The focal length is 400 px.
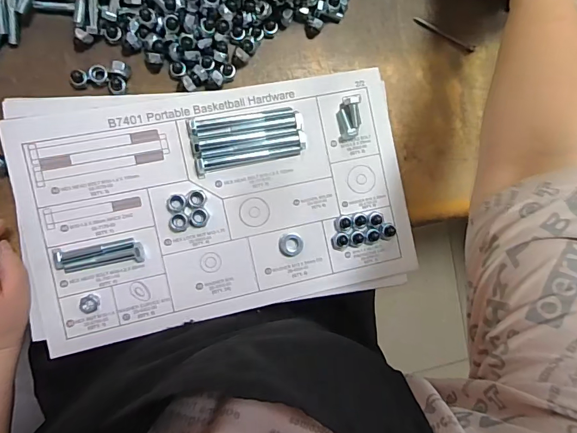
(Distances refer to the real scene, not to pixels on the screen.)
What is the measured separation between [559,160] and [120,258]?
1.196 feet

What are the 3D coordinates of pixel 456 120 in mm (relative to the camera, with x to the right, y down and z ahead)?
(192, -110, 456)

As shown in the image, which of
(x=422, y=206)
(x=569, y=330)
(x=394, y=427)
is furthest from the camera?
(x=422, y=206)

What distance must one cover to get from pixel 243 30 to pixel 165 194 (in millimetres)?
185

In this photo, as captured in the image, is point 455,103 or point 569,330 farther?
point 455,103

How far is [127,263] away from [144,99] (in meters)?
0.16

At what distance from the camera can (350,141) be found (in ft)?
1.41

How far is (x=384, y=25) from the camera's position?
0.45m

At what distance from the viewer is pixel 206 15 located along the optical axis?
388 millimetres

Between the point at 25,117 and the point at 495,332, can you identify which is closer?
the point at 495,332

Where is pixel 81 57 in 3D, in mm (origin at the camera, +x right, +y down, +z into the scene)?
(-205, -157, 395)

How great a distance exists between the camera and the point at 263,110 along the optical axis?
413 millimetres

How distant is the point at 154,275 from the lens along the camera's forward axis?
396mm

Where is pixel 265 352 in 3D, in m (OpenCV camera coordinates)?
(-0.014, 0.083, 0.244)

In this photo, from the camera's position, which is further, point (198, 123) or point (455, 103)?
point (455, 103)

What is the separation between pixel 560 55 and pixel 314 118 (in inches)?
8.48

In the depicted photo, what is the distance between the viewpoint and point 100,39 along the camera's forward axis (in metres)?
0.40

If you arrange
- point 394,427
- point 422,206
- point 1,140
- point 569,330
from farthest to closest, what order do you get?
point 422,206 > point 1,140 > point 394,427 > point 569,330

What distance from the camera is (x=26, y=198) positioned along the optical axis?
1.224ft

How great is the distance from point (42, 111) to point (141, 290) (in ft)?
0.64

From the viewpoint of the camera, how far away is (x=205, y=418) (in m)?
0.23

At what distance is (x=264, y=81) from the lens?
0.42 metres

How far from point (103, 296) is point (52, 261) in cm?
5.6
